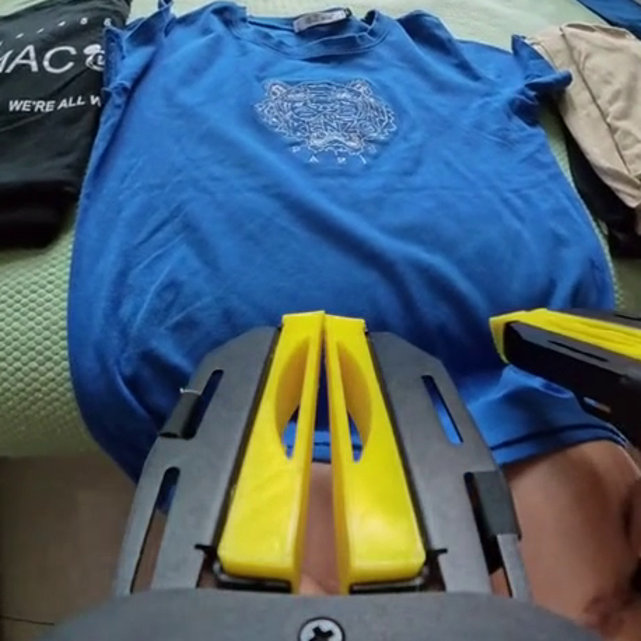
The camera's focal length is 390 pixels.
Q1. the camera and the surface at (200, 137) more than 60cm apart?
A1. no

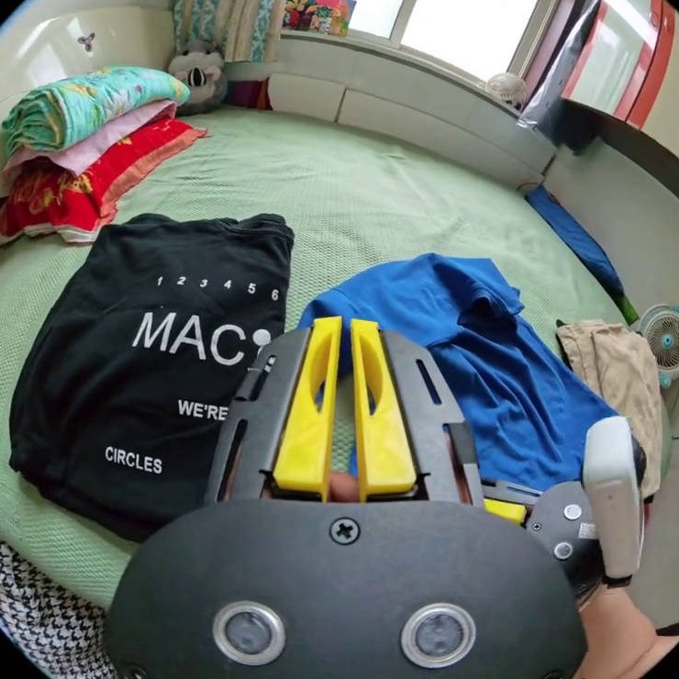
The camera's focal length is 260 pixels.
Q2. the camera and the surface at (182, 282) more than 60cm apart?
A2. no

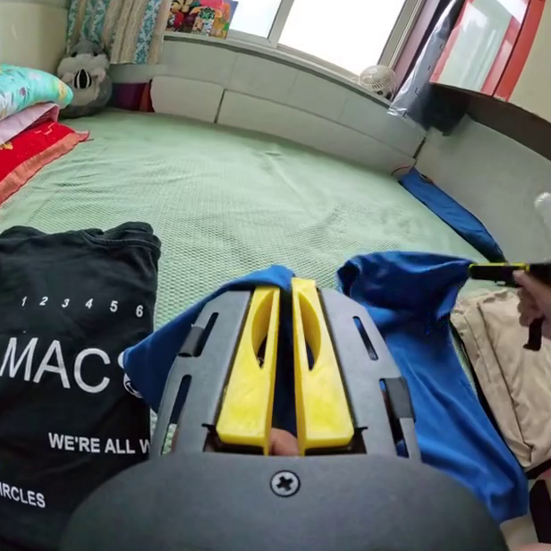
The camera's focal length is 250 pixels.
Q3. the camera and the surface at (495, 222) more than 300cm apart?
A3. no

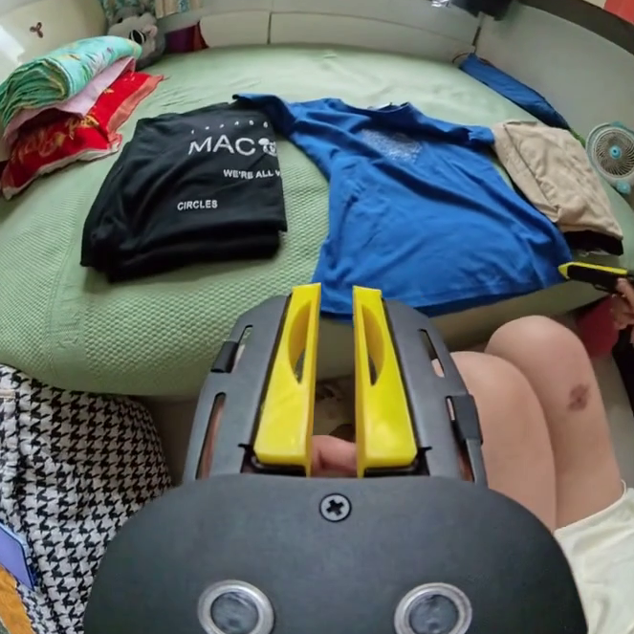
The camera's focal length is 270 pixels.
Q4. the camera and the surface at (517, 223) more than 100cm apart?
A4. no

